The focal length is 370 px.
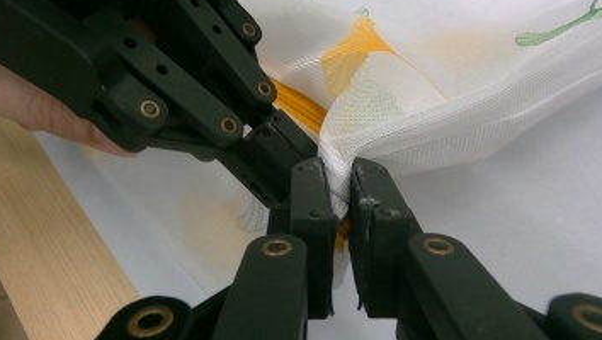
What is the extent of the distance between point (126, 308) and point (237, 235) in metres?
0.123

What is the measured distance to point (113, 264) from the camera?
210 millimetres

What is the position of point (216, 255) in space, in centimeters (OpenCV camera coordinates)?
(-4.1, 4.2, 18.1)

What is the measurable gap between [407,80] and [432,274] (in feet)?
0.263

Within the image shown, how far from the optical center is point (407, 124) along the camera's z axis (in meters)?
0.112

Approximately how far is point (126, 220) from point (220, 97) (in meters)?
0.106

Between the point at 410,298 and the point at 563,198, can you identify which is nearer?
the point at 410,298

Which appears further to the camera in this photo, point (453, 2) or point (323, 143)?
point (453, 2)

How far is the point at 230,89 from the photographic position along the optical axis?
13.5cm

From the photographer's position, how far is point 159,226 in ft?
0.641

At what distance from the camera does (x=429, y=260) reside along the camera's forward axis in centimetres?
6.5

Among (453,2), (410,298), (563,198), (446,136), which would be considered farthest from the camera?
(453,2)

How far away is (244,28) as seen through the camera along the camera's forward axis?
0.134 metres

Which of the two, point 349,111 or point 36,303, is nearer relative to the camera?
point 349,111

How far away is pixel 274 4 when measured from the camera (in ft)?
0.577

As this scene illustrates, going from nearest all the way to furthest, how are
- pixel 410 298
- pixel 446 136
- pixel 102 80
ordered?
pixel 410 298 → pixel 102 80 → pixel 446 136

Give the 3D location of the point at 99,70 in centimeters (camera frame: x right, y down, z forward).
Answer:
(-5.4, -2.7, 10.1)

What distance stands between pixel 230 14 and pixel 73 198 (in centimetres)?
17.1

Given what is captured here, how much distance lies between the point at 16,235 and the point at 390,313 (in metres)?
0.252

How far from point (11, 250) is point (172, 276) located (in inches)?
4.93

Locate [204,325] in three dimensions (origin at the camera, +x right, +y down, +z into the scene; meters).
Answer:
(-0.016, 0.026, 0.063)

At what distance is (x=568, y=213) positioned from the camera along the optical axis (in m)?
0.150

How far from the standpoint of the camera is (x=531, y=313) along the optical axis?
0.061 meters
